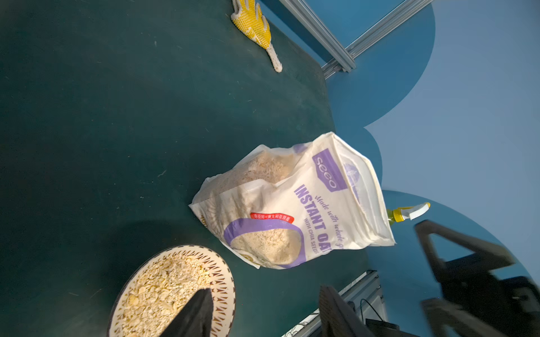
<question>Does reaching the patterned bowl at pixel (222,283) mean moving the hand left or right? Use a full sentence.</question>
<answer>Horizontally, the patterned bowl at pixel (222,283) is offset from the gripper to the left.</answer>
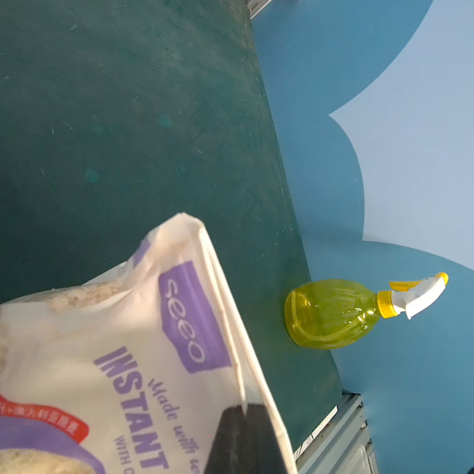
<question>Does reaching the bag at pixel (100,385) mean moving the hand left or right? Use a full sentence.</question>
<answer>Horizontally, the bag at pixel (100,385) is offset from the gripper to the left.</answer>
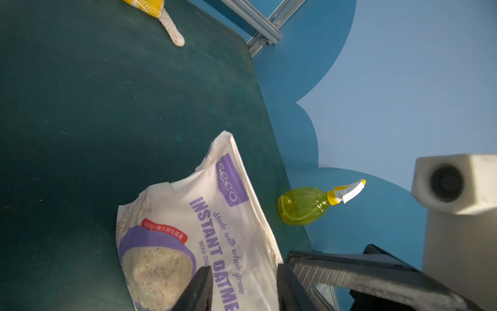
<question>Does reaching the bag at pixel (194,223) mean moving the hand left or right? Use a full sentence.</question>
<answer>Horizontally, the bag at pixel (194,223) is offset from the gripper to the left.</answer>
